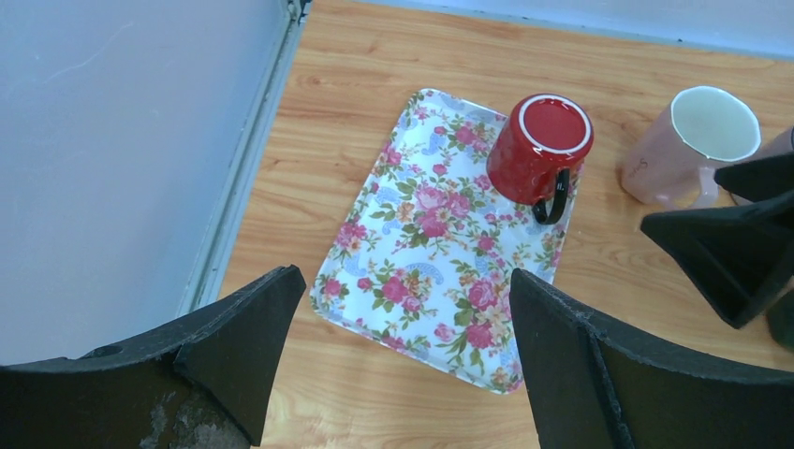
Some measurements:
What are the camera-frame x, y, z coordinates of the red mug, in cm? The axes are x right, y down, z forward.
(13.0, -7.9, 37.3)

